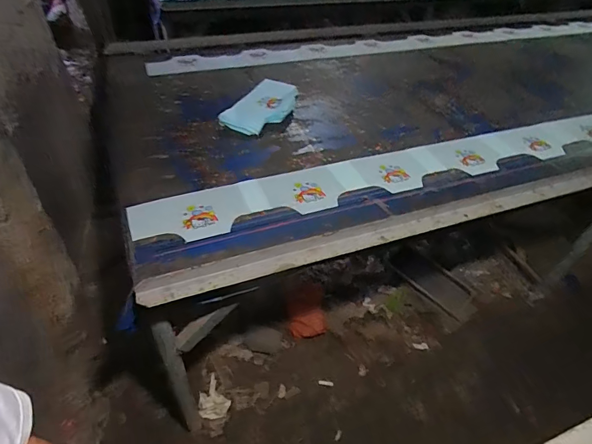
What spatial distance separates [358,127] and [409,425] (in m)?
1.119

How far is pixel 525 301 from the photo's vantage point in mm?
1874

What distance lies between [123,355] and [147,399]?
0.295 m

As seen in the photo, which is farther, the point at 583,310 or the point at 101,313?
the point at 583,310

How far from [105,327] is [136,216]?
985 mm

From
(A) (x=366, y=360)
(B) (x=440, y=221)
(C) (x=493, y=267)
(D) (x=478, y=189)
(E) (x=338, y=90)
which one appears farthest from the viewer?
(C) (x=493, y=267)

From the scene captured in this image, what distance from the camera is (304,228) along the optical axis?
949 mm

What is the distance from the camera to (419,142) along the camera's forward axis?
47.82 inches

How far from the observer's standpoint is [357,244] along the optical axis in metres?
0.912

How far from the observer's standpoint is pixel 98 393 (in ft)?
4.855

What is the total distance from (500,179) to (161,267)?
3.026 feet

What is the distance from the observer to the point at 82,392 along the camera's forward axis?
5.128 ft

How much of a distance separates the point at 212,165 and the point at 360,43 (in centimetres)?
115.7

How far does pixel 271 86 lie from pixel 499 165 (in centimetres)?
74.2

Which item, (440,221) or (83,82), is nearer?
(440,221)

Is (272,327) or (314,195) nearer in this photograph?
(314,195)

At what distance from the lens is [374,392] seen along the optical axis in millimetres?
1539

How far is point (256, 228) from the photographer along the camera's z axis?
0.925 m

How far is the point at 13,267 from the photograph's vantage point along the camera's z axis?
3.997 ft

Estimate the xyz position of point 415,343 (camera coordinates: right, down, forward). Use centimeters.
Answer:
(53.7, 54.8, 176.9)

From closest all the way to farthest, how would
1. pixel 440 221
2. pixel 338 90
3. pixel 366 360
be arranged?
pixel 440 221, pixel 338 90, pixel 366 360

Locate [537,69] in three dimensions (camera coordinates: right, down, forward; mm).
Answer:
(968, -611, 1574)

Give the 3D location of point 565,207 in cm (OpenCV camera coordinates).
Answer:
(135.0, -7.1, 196.9)
